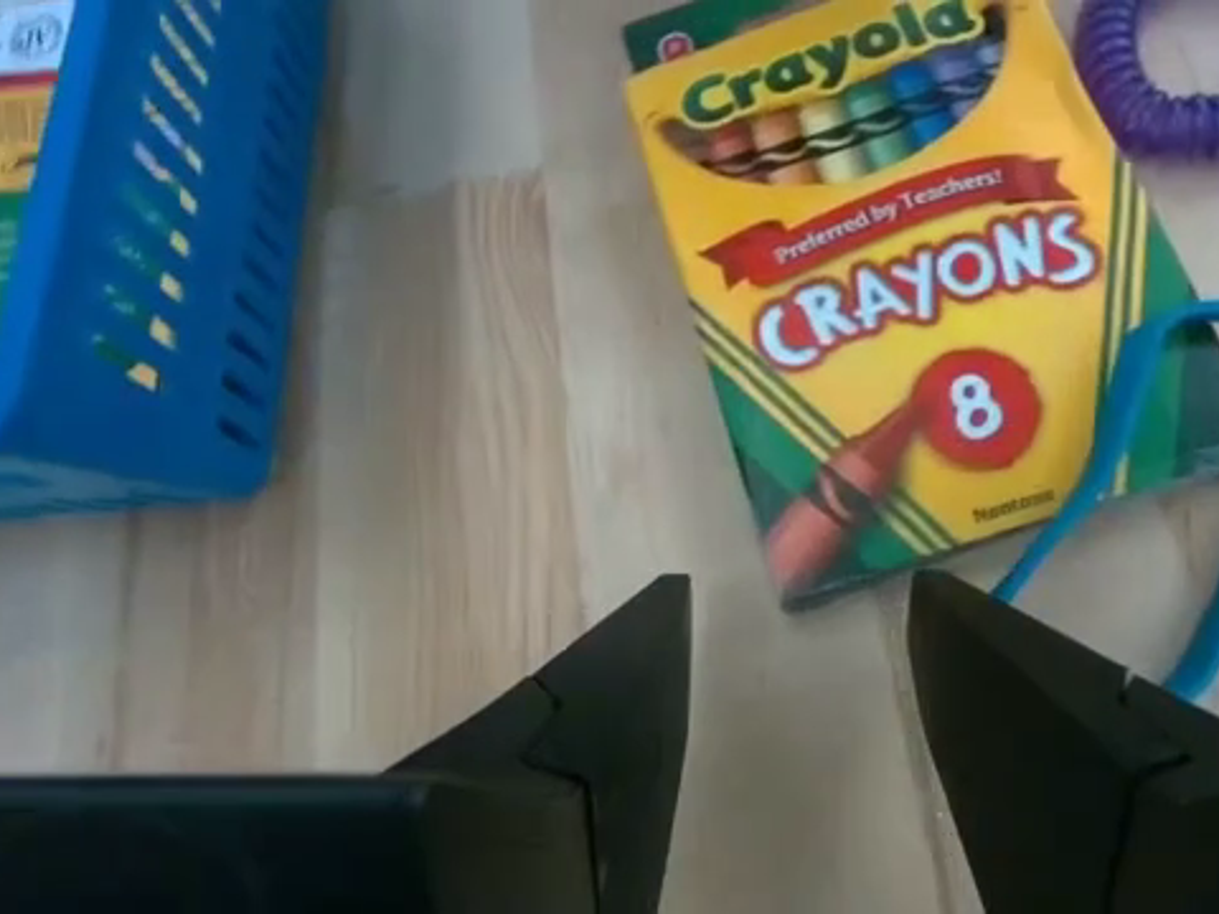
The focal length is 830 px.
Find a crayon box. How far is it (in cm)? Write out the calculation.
Pixel: (923, 250)
Opposite edges: (696, 320), (1137, 184)
Size in pixels = sqrt((1137 - 696)^2 + (320 - 184)^2) = 461 px
Actual size ≈ 7.0 cm
Distance = focal length * actual size / size in pixels = 830 * 7.0 / 461 = 12.6 cm
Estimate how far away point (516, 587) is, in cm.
12.9
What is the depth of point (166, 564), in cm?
13.8
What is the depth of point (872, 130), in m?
0.133
